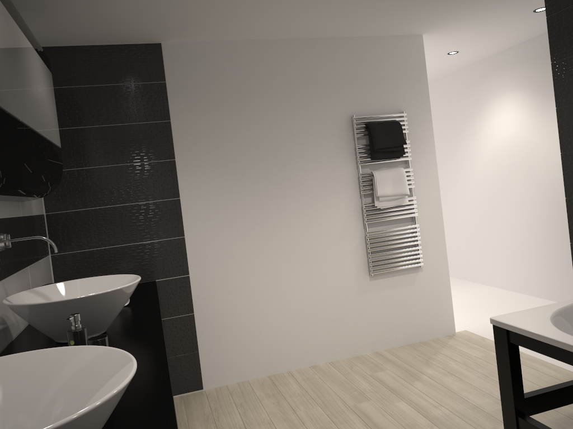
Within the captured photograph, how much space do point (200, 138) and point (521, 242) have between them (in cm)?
353

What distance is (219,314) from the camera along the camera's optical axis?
3.63 meters

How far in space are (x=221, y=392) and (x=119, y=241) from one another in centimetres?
129

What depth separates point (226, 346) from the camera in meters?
3.65

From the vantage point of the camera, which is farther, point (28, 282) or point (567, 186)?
point (567, 186)

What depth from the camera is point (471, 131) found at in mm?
5677

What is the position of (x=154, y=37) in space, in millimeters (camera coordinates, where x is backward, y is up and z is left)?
(-3428, 1111, 911)

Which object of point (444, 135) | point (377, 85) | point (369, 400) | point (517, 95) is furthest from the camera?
point (444, 135)

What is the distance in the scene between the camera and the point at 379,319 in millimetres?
3986

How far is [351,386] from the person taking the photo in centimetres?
337

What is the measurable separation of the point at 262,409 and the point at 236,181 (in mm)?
1574

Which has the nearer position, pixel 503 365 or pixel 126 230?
pixel 503 365

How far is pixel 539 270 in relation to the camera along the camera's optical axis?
494 cm

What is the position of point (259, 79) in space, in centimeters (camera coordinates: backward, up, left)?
(-374, 90, 20)

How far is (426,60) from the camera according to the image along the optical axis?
5.11 metres

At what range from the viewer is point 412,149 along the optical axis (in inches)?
161

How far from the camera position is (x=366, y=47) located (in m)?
3.99

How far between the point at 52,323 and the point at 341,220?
238 centimetres

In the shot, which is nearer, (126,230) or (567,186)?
(567,186)

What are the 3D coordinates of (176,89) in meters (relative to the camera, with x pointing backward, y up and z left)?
(-3.57, 0.79, 0.79)

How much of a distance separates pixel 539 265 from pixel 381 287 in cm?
199

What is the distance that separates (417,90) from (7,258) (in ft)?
10.5

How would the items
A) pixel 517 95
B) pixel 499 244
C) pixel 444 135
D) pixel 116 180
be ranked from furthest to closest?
1. pixel 444 135
2. pixel 499 244
3. pixel 517 95
4. pixel 116 180
